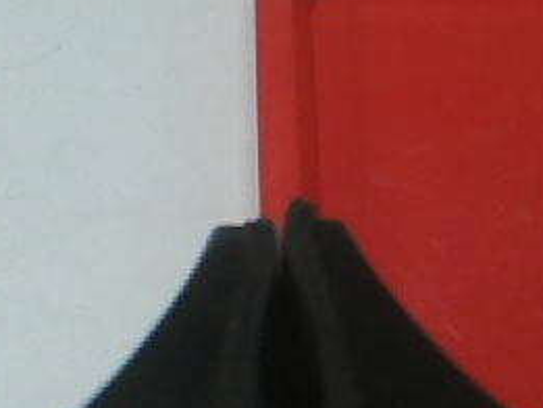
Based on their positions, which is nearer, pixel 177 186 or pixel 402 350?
pixel 402 350

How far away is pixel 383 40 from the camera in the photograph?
1.295ft

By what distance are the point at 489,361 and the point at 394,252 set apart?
48 millimetres

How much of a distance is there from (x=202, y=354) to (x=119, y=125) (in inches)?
11.61

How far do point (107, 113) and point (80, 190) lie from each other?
0.03 m

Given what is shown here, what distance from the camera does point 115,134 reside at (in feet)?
1.24

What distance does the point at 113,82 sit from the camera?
15.13 inches

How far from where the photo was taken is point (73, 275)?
1.180ft

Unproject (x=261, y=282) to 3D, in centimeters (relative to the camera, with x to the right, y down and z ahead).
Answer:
(-0.1, 0.8, 10.7)

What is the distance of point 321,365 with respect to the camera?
0.09 m

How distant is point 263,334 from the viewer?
0.10 metres

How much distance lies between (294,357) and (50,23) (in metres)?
0.31

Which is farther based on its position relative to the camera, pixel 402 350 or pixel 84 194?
pixel 84 194

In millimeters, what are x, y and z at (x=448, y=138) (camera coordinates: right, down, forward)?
(66, -24, 383)

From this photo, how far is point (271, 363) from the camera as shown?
10.4cm

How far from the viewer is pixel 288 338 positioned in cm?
11.2

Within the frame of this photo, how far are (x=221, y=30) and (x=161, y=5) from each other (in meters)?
0.03

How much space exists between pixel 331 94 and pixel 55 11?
0.11 meters

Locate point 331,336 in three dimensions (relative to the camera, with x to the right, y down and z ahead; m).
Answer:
(0.005, 0.011, 0.092)

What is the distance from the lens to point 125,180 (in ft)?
1.22
